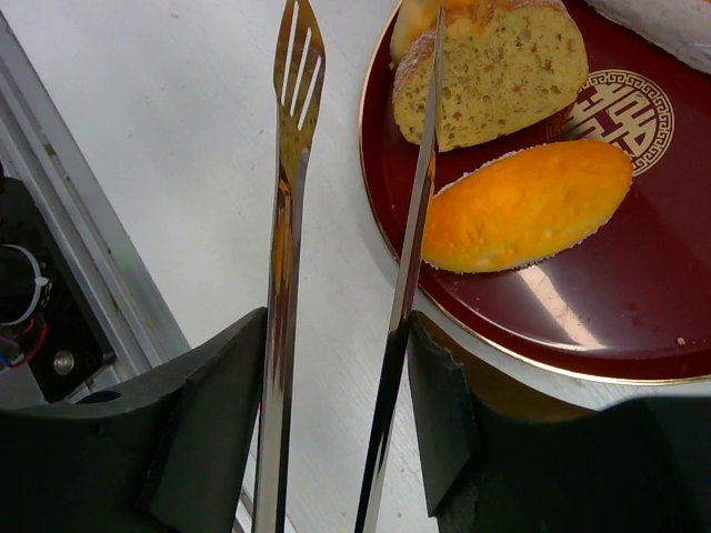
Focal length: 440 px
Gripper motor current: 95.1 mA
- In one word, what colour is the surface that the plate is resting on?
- White
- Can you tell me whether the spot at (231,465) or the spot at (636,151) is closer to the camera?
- Going with the spot at (231,465).
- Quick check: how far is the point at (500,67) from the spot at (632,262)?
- About 5.4 inches apart.
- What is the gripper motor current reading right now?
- 95.1 mA
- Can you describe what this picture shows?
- A robot gripper holds a pair of shiny metal tongs over a white surface, next to a dark red plate with pieces of bread on it.
